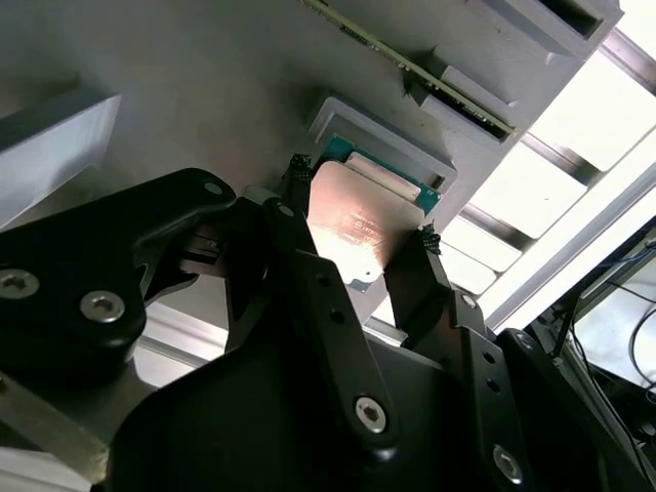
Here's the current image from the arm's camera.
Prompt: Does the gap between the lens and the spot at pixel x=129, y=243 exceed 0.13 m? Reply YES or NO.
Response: NO

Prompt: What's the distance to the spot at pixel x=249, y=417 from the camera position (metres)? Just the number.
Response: 0.062

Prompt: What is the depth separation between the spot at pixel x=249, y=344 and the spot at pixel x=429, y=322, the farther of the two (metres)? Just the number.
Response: 0.042

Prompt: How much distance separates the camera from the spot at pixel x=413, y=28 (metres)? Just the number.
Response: 0.137

